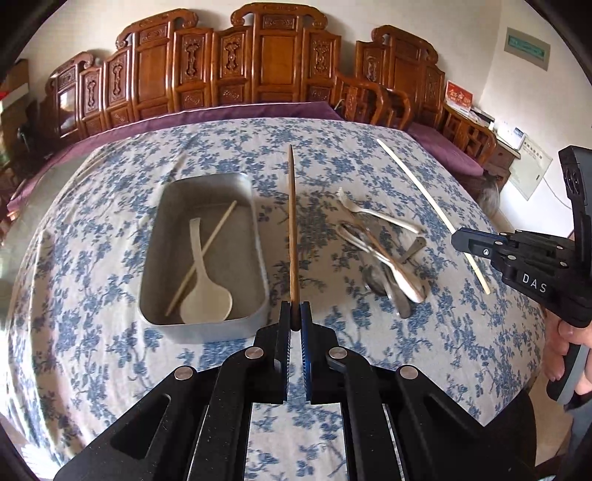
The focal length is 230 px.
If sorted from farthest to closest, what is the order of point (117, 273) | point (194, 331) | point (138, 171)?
point (138, 171) > point (117, 273) > point (194, 331)

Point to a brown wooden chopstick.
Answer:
(292, 229)

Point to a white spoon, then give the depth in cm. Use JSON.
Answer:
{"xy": [204, 292], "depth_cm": 22.5}

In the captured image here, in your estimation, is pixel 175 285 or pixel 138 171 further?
pixel 138 171

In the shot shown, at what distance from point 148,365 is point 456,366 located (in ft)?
1.148

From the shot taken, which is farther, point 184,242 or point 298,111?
point 298,111

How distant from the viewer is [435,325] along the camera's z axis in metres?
0.236

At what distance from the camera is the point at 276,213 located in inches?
12.85

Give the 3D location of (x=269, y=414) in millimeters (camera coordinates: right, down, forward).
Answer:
(-23, 148, 168)

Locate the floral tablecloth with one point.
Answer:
(110,370)

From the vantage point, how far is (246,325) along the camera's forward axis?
184 millimetres

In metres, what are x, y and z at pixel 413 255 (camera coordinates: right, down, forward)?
(0.173, 0.006, 0.303)

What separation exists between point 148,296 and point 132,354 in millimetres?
75

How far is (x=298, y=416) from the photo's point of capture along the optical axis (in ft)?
0.556

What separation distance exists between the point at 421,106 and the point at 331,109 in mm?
719

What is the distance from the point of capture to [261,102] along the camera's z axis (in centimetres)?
104.0

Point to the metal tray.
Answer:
(258, 236)

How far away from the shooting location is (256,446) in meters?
0.147

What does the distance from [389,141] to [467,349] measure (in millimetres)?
575

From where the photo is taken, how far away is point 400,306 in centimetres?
24.5

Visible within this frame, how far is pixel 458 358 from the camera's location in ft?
0.680
